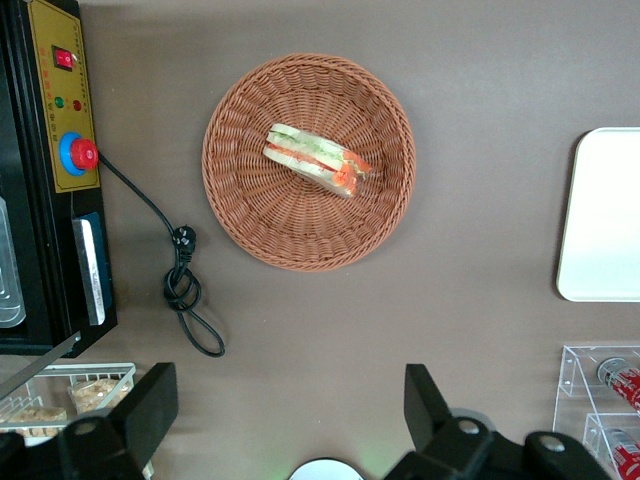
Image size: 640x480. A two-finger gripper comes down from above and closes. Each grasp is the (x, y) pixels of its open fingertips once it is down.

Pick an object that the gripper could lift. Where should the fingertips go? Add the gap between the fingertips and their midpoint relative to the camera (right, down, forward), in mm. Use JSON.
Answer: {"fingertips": [[163, 264], [203, 274]], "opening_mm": 66, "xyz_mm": [-224, 39, 623]}

